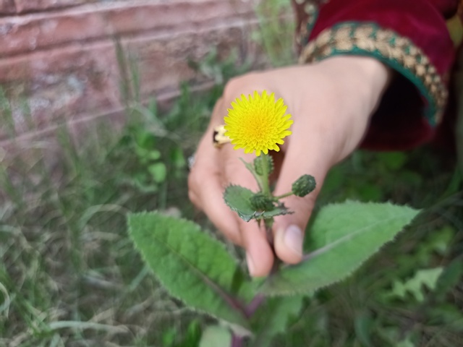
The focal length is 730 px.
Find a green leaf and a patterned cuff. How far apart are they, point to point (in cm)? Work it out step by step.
Green leaf: at (339, 244), depth ≈ 48.1 cm
Patterned cuff: at (385, 53), depth ≈ 55.3 cm
Difference in the image plane ≈ 14.5 cm
Depth difference = 55.3 - 48.1 = 7.2 cm
Total distance = sqrt(difference in the image plane^2 + depth difference^2) = sqrt(14.5^2 + 7.2^2) = 16.2 cm
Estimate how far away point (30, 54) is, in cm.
67.8
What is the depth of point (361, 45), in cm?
55.7
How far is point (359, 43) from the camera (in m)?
0.559
